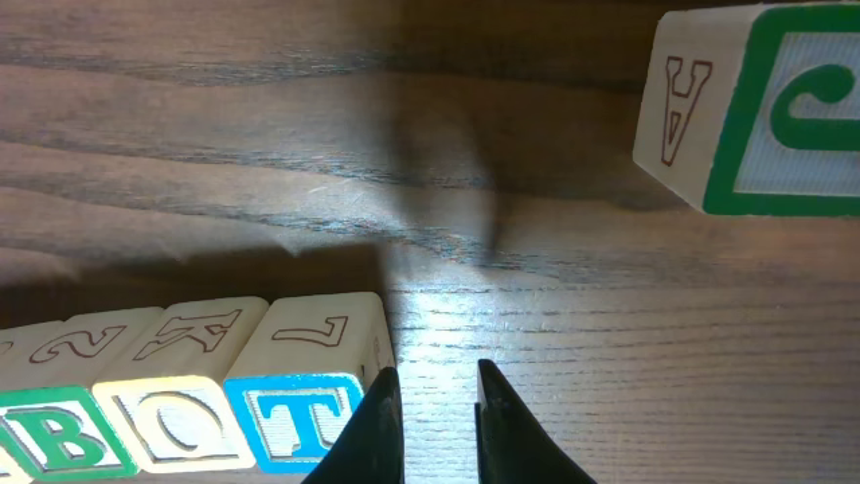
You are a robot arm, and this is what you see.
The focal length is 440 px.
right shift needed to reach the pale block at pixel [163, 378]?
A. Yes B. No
B
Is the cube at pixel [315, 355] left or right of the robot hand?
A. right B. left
B
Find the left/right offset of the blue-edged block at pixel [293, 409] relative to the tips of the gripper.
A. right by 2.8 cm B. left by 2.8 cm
B
